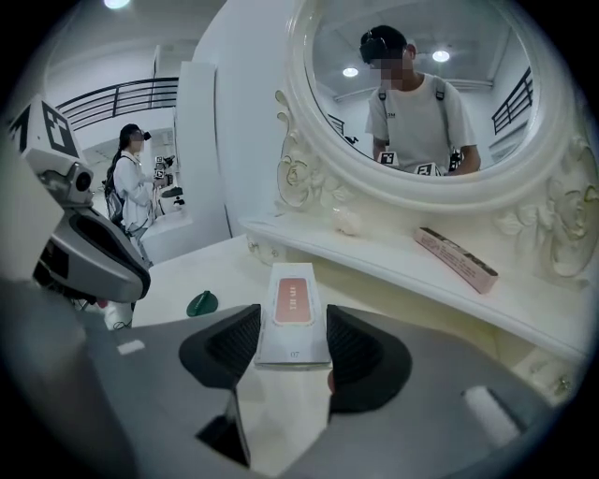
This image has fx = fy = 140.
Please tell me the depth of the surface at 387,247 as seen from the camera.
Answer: ~6.6 in.
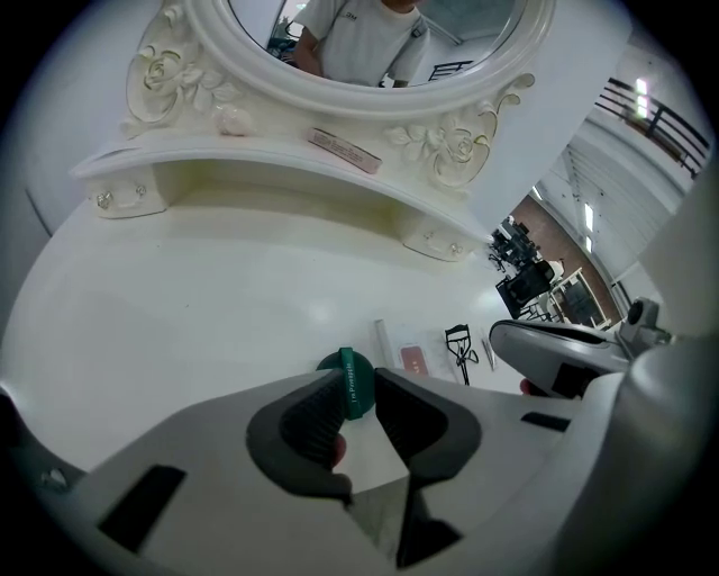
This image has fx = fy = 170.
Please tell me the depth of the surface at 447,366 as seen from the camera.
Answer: ~7.1 in.
